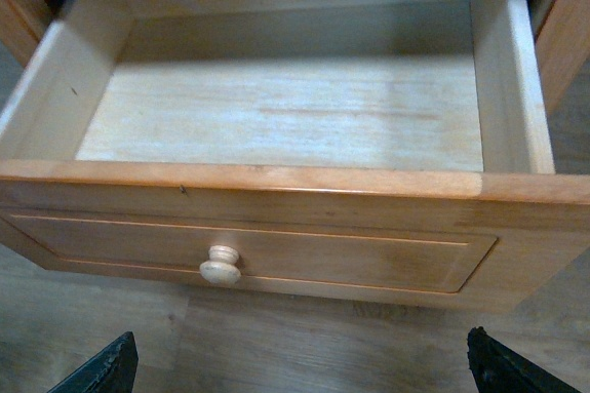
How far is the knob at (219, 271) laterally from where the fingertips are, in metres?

0.033 m to the left.

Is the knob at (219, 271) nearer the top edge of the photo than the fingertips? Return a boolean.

True.

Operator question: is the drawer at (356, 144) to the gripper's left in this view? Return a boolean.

False

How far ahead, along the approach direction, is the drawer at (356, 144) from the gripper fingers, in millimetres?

The drawer at (356, 144) is 236 mm ahead.

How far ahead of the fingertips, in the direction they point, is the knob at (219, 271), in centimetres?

Roughly 12.3 cm ahead of the tips.

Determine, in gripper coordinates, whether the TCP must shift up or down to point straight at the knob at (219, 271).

Move down.

